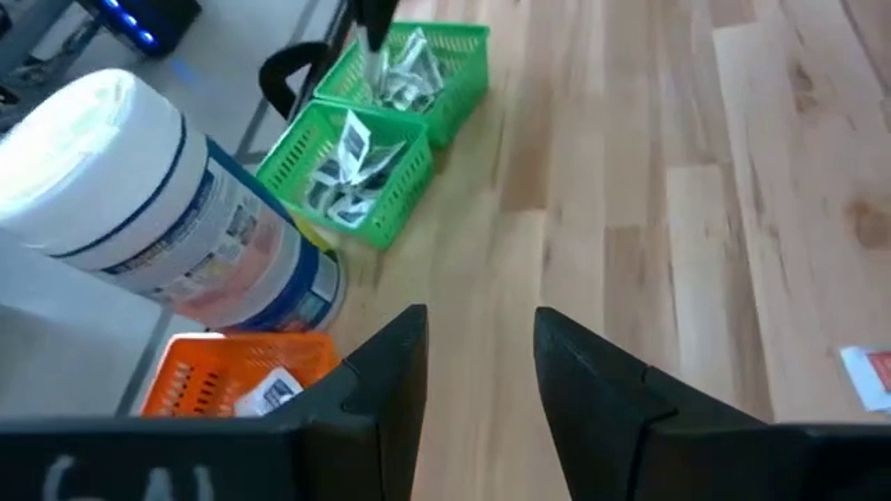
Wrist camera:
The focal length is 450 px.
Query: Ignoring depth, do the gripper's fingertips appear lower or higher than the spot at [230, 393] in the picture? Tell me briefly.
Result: The gripper's fingertips are higher in the picture.
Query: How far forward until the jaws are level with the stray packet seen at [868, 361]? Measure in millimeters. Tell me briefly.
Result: Close to 108 mm.
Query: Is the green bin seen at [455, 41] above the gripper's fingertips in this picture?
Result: Yes.
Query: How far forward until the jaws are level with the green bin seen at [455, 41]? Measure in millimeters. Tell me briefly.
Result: Close to 370 mm.
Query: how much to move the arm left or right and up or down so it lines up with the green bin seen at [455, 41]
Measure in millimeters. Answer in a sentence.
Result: The offset is 4 mm left and 100 mm up.
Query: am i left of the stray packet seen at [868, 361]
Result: Yes
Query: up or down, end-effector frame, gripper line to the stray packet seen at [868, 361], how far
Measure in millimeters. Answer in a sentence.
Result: The stray packet seen at [868, 361] is 79 mm down.
